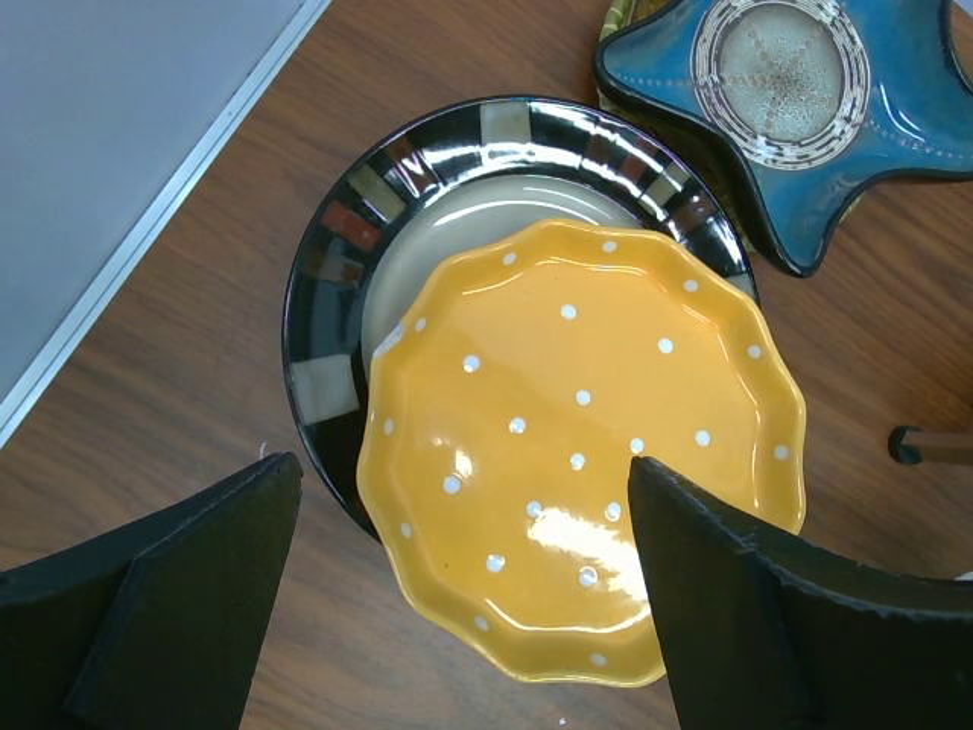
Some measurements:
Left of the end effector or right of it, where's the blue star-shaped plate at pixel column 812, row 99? right
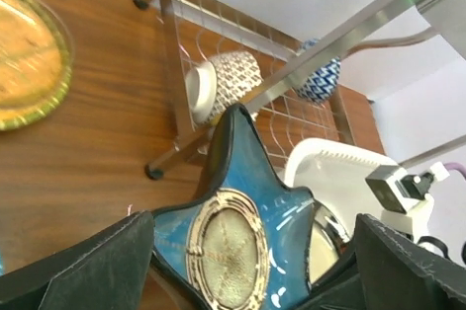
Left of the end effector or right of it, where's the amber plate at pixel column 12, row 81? left
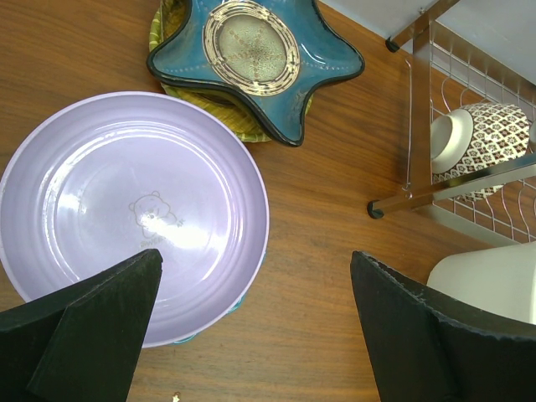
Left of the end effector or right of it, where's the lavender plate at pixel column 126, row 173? left
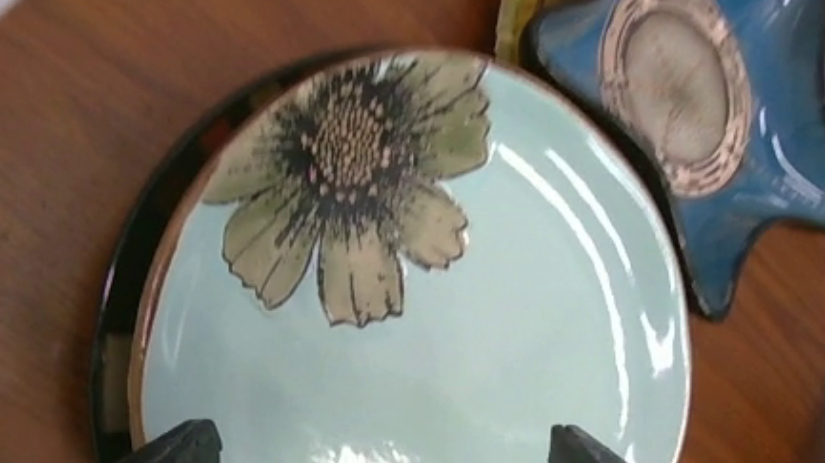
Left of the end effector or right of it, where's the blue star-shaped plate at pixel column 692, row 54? right
